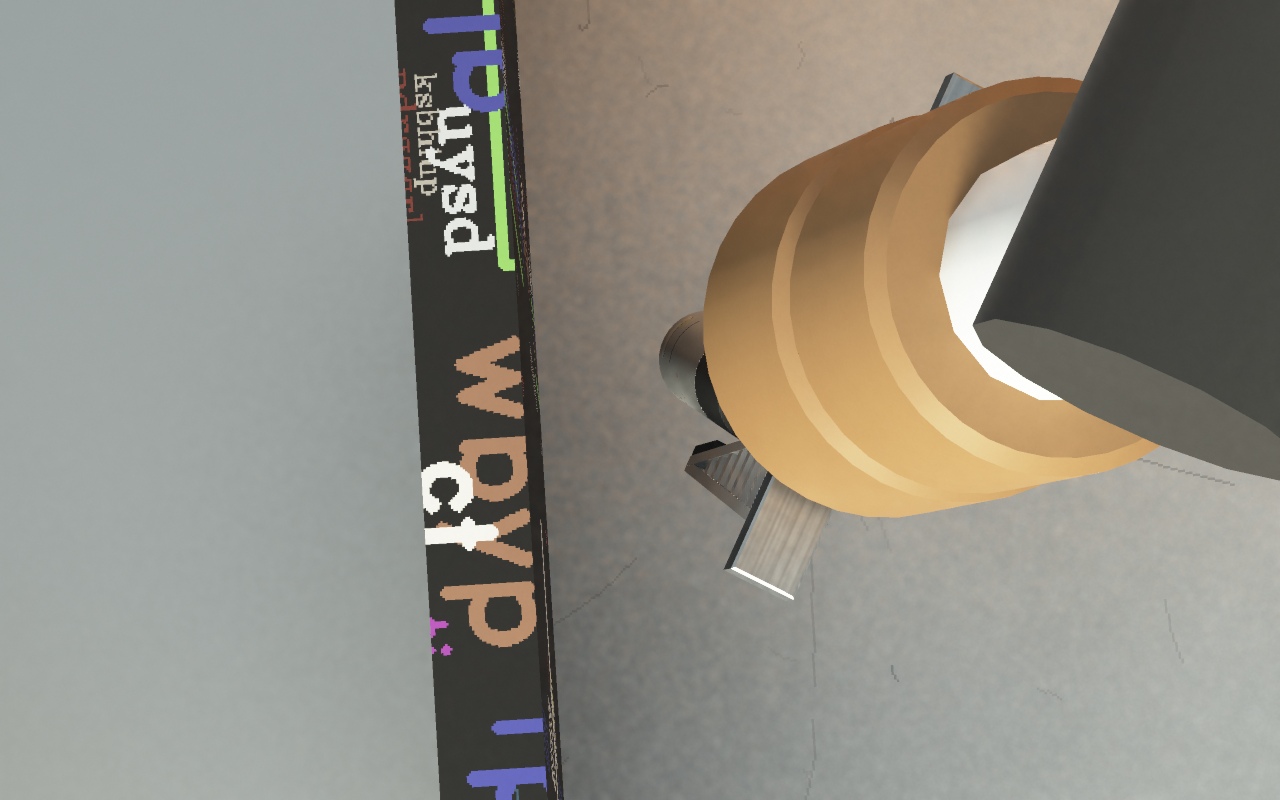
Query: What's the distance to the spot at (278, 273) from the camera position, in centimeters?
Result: 206.9 centimetres
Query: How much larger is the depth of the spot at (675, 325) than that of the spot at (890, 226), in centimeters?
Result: 22.2 centimetres
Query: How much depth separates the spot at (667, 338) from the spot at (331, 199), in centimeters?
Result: 105.8 centimetres
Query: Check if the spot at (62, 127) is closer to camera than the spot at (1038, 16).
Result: no
